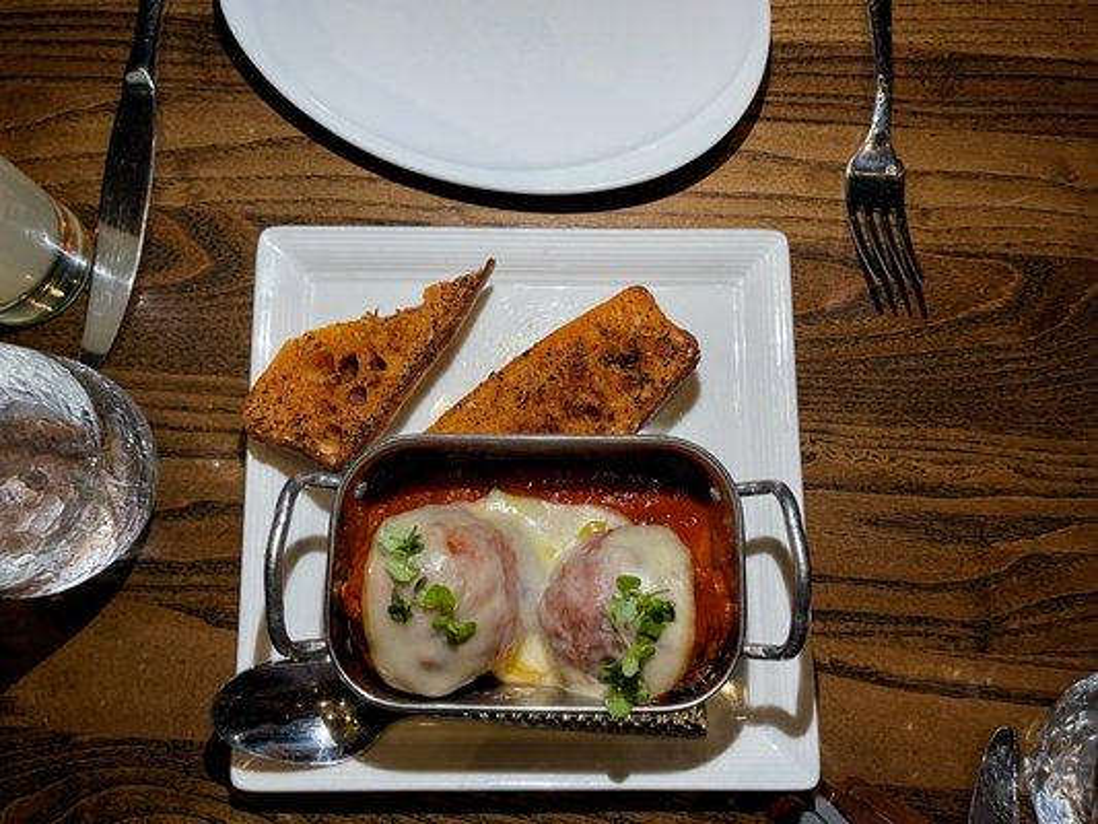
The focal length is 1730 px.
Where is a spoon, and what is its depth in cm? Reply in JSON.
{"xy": [295, 713], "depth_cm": 69.0}
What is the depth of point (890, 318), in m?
0.76
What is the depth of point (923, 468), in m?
0.74
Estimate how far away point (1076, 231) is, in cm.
77.3
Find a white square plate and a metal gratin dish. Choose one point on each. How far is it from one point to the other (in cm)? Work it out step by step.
White square plate: pixel (699, 413), depth ≈ 72.9 cm
Metal gratin dish: pixel (528, 460), depth ≈ 68.8 cm
Gap in the image plane ≈ 7.4 cm
Depth gap = 72.9 - 68.8 = 4.1 cm
Distance = √(gap in the image plane² + depth gap²) = √(7.4² + 4.1²) = 8.5 cm
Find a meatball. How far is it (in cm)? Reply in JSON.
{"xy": [417, 621], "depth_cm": 64.3}
